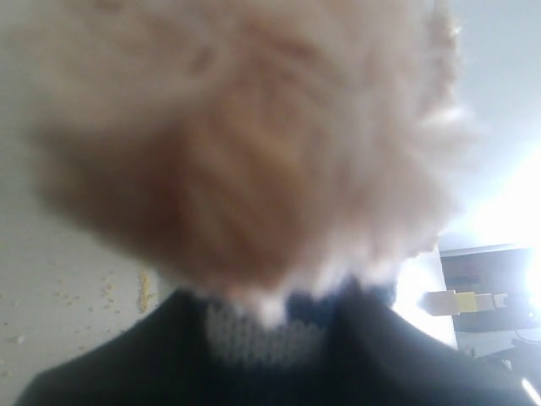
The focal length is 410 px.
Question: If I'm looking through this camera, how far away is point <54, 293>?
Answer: Approx. 0.195 m.

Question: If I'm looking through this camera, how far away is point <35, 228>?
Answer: Approx. 0.194 m.

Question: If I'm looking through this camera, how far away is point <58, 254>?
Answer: Approx. 0.201 m.

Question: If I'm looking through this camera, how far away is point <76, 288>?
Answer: Approx. 0.206 m.

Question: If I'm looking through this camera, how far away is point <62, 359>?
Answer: Approx. 0.192 m.

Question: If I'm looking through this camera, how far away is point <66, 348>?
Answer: Approx. 0.194 m.

